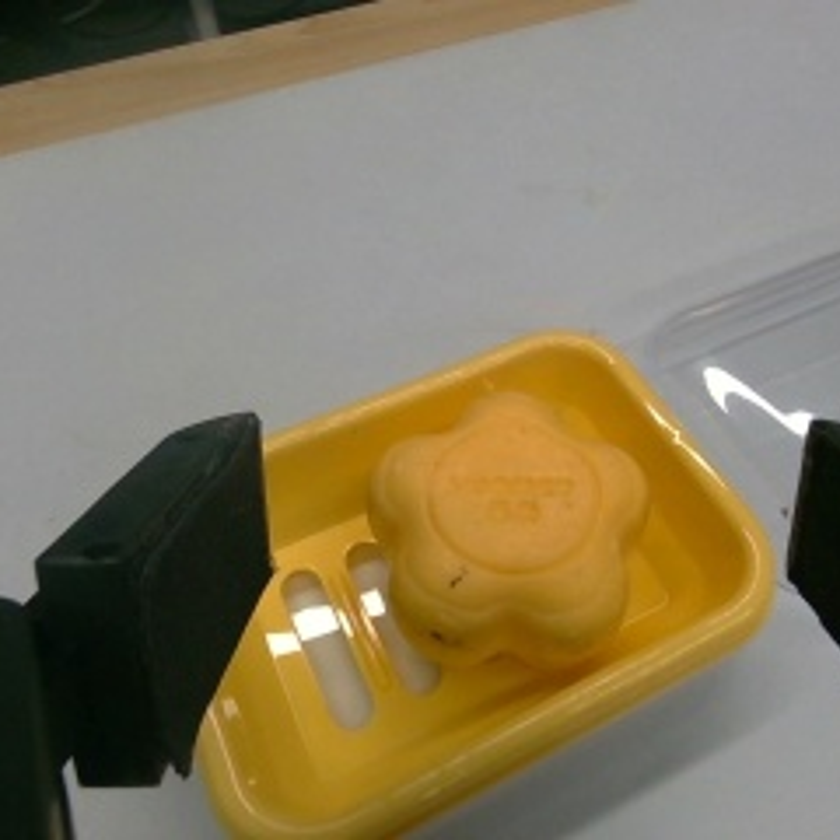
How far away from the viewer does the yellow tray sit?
16.9 centimetres
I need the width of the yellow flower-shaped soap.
5.8 centimetres
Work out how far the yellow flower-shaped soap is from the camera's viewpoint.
16.4 centimetres
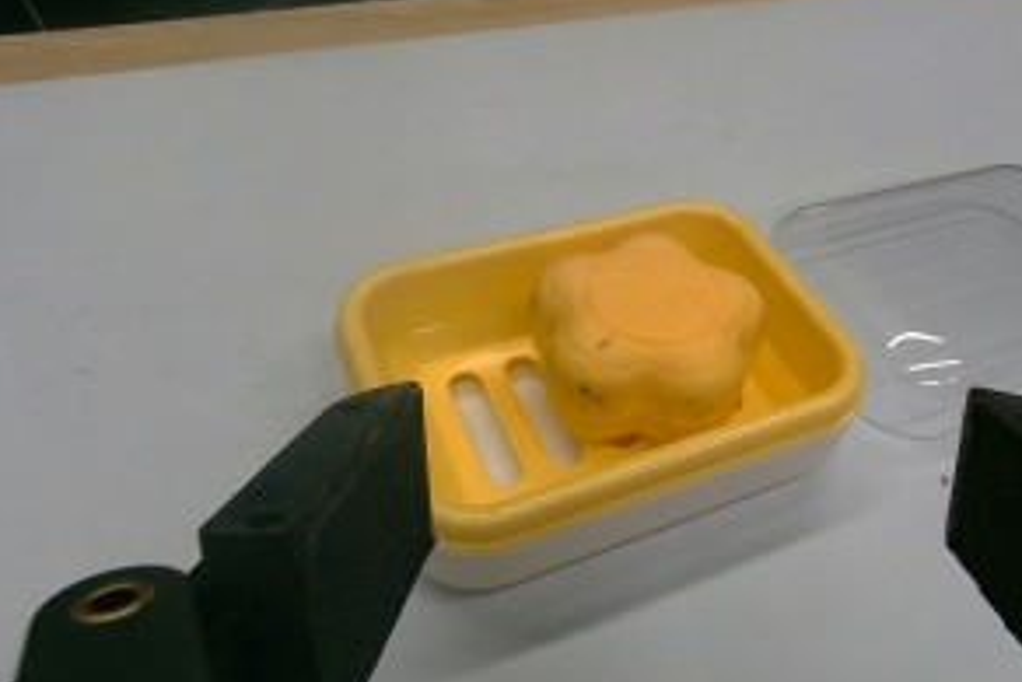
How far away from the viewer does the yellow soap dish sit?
17.0 centimetres
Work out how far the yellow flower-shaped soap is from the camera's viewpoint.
19.6 centimetres
